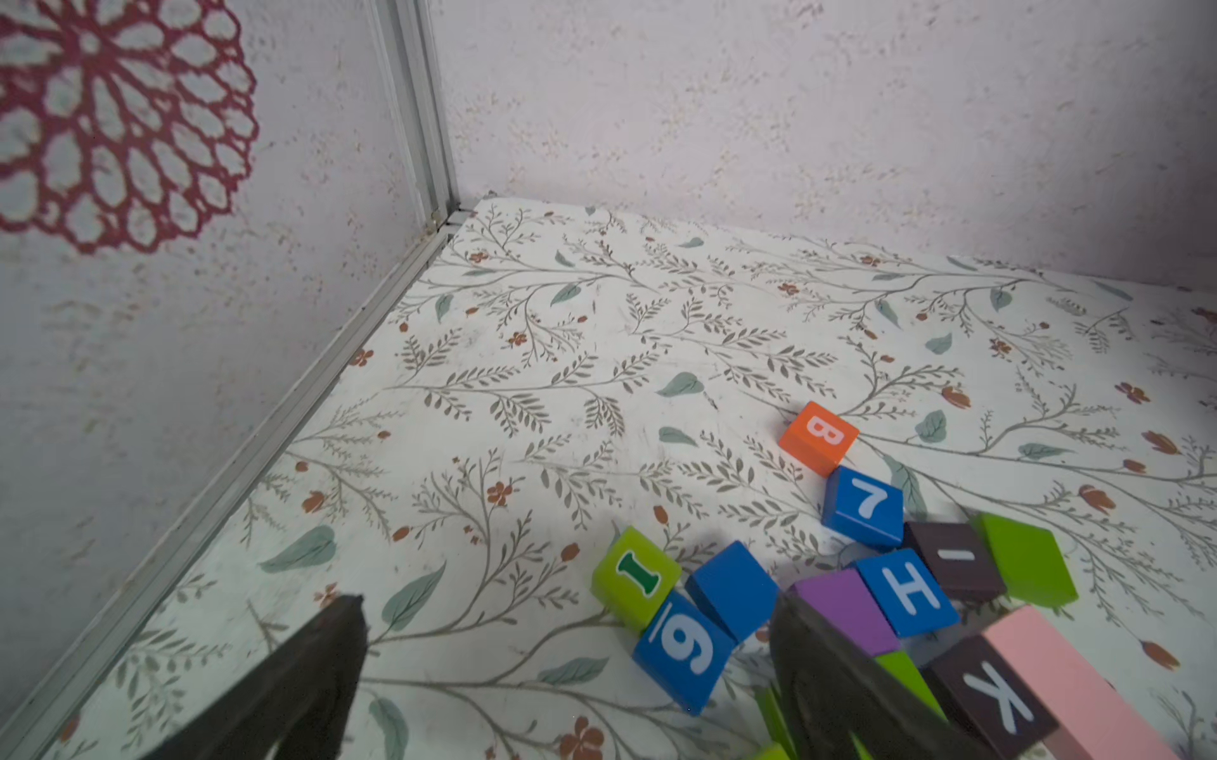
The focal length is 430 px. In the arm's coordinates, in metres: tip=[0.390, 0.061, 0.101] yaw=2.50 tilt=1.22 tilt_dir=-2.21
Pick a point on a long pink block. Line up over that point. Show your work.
Long pink block: at (1054, 666)
Where the gripper would land: (585, 696)
Gap right in the image ≈ 0.179 m
Gap up in the image ≈ 0.006 m
Image right, in the arm's axes = (cos(yaw), sin(yaw)) = (cos(2.50), sin(2.50)) = (-0.801, 0.598)
Image up, in the arm's axes = (-sin(yaw), cos(yaw)) = (-0.598, -0.801)
Move = gap right * image right + gap up * image up = 0.179 * (-0.801, 0.598) + 0.006 * (-0.598, -0.801) = (-0.147, 0.102) m
New position = tip + move = (0.390, 0.061) + (-0.147, 0.102) = (0.243, 0.163) m
Length of the move = sqrt((-0.147)^2 + 0.102^2) = 0.179 m
Already lined up (within 0.02 m)? 0.179 >= 0.02, so no
